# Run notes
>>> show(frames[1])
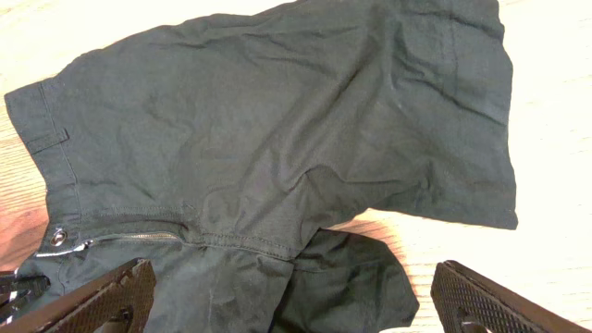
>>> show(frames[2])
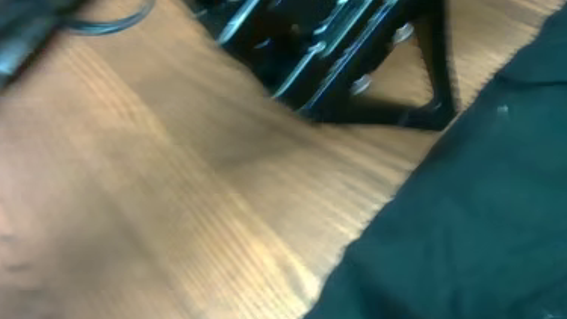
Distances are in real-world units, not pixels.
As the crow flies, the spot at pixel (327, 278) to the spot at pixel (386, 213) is 5.2 cm.
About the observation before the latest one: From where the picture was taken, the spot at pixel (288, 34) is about 30.5 cm away.
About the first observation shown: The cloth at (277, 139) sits 29.8 cm from the camera.
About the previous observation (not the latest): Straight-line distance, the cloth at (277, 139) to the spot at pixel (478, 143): 18.3 cm.
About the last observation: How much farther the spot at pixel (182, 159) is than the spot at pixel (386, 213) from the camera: 10.9 cm.
